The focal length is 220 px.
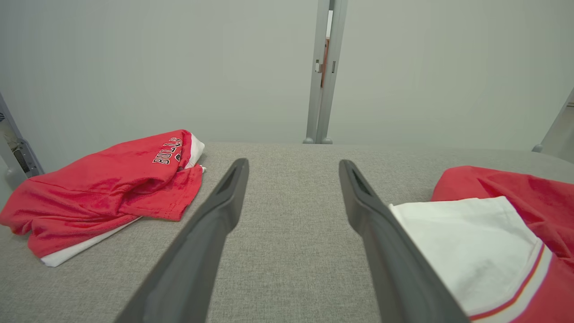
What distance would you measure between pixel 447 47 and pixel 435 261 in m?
0.747

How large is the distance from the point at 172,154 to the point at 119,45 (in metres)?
0.505

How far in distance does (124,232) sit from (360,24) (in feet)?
2.340

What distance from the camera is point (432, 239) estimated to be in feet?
0.627

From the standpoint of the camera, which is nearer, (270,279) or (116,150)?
(270,279)

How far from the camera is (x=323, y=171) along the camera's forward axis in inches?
13.91

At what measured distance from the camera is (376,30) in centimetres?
62.8

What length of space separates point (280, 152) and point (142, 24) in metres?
0.535

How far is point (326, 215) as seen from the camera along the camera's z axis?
0.268 metres

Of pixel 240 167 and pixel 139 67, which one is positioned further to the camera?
pixel 139 67

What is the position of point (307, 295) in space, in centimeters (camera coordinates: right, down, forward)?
(1.9, 12.4, 18.8)

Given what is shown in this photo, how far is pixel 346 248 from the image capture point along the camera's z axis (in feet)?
0.750

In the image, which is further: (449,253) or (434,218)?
(434,218)

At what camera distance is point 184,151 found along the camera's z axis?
0.332m

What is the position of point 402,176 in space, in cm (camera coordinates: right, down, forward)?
(18.6, 3.6, 34.9)

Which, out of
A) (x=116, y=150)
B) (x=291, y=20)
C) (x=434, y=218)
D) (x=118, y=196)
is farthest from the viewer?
(x=291, y=20)

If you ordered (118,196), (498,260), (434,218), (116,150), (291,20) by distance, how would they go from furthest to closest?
(291,20)
(116,150)
(118,196)
(434,218)
(498,260)

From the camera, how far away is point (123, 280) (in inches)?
7.55

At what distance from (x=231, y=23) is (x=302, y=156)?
1.470ft

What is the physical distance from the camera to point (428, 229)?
0.197 m

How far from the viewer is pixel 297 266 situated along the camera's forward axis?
0.691ft

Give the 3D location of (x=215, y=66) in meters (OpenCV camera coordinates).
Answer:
(-0.208, -0.259, 0.640)

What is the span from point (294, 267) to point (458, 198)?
18.4 cm
